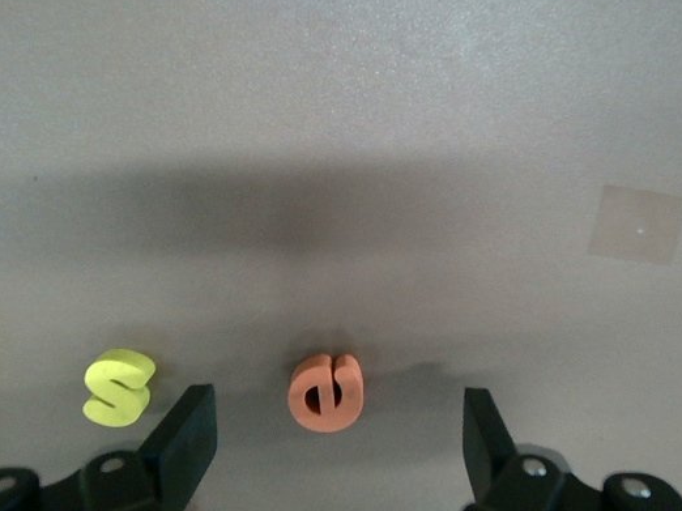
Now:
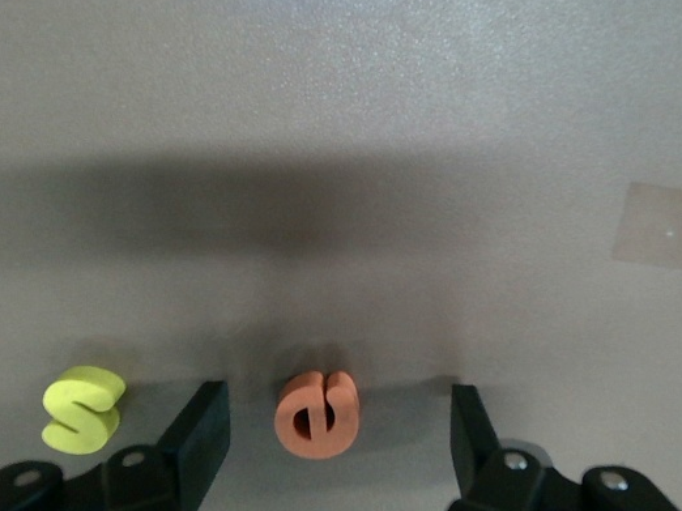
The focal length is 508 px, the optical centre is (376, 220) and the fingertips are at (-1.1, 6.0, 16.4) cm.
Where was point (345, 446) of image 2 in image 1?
[351, 420]
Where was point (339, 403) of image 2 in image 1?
[345, 382]
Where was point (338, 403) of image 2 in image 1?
[344, 382]
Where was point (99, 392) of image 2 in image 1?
[134, 372]
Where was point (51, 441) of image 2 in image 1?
[91, 414]
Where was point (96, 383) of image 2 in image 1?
[130, 364]
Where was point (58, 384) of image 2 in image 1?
[97, 364]
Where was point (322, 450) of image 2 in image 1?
[330, 424]
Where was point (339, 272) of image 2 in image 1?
[344, 265]
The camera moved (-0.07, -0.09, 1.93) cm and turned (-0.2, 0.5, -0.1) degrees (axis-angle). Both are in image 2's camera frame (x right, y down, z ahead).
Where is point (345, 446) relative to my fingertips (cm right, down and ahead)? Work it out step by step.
In image 1: (351, 420)
Lens distortion: small
With the camera's turn undone = (351, 420) rotated by (0.2, -0.5, 0.1) degrees = (346, 418)
Shift in y = 418 - 446 = -28 px
Pixels from centre = 418 - 220 = 198 px
Depth = (focal length * move down - pixels from centre * move ahead) / shift = (508 * (-0.09) - 198 * 1.93) / (-28) = (-45.72 - 382.14) / (-28) = -427.86 / (-28) = 15.3 cm
Right of the camera = (x - centre x) * depth / focal length = (345 - 376) * 15.3 / 508 = -0.9 cm
Down from the camera = (y - centre y) * depth / focal length = (446 - 220) * 15.3 / 508 = 6.8 cm
Offset = (right, down, depth) - fingertips = (-0.9, 6.8, 15.3) - (-1.1, 6.0, 16.4) = (0.2, 0.8, -1.1) cm
Would the fingertips close on that exact spot? yes
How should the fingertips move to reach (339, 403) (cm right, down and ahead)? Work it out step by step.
In image 1: (345, 382)
Lens distortion: small
With the camera's turn undone = (345, 382) rotated by (0.2, -0.5, 0.1) degrees = (340, 380)
Shift in y = 380 - 403 = -23 px
Pixels from centre = 380 - 220 = 160 px
Depth = (focal length * move down - pixels from centre * move ahead) / shift = (508 * (-0.09) - 160 * 1.93) / (-23) = (-45.72 - 308.8) / (-23) = -354.52 / (-23) = 15.4 cm
Right of the camera = (x - centre x) * depth / focal length = (339 - 376) * 15.4 / 508 = -1.1 cm
Down from the camera = (y - centre y) * depth / focal length = (403 - 220) * 15.4 / 508 = 5.5 cm
Offset = (right, down, depth) - fingertips = (-1.1, 5.5, 15.4) - (-1.1, 6.0, 16.4) = (0.0, -0.5, -1.0) cm
Would the fingertips close on that exact spot? yes
